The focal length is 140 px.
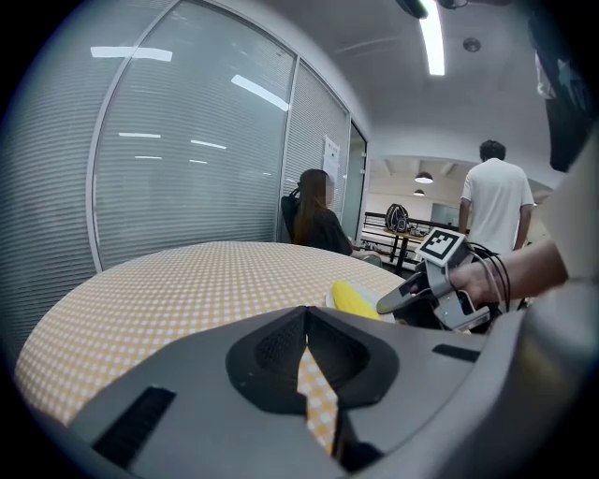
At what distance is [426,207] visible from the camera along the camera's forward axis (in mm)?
2494

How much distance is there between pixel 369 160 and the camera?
7.529 ft

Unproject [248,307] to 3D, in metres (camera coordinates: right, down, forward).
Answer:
(-0.103, 0.135, 0.254)

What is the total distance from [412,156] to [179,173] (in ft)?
9.957

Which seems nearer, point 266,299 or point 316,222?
point 266,299

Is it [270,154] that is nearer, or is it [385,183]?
[270,154]

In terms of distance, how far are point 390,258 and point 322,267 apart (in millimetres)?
2503

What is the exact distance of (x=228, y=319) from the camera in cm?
21.5

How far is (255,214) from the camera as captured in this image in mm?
898

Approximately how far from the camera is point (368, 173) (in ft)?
7.608

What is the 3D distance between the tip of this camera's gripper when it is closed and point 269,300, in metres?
0.203

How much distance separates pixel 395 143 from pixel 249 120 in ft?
8.355

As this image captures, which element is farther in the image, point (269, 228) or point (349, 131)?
point (349, 131)

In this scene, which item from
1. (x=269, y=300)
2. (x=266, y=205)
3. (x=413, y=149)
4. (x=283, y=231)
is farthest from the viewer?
(x=413, y=149)

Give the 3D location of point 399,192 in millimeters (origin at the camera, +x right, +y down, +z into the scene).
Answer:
(2235, -1066, 2768)

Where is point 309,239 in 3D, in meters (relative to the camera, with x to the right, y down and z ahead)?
(0.048, 0.001, 0.799)

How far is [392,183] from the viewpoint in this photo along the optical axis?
2797mm

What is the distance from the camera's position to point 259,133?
765 mm

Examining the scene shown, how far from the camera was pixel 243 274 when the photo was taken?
37.8 cm

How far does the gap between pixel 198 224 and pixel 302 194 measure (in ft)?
1.980

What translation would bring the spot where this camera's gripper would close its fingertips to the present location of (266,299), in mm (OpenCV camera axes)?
(-82, 77, 174)

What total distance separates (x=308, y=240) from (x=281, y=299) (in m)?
0.534

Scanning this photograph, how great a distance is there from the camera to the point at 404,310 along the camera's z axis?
0.198 m

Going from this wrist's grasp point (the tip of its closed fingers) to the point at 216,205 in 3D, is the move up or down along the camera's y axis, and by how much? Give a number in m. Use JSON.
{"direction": "up", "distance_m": 0.236}

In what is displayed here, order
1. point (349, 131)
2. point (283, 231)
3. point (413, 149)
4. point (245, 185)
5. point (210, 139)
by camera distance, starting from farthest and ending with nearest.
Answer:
1. point (413, 149)
2. point (349, 131)
3. point (283, 231)
4. point (245, 185)
5. point (210, 139)

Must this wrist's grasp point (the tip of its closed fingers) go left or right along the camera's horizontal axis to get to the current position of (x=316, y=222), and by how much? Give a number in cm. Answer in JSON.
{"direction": "right", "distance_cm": 8.0}

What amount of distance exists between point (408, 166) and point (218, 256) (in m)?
3.376
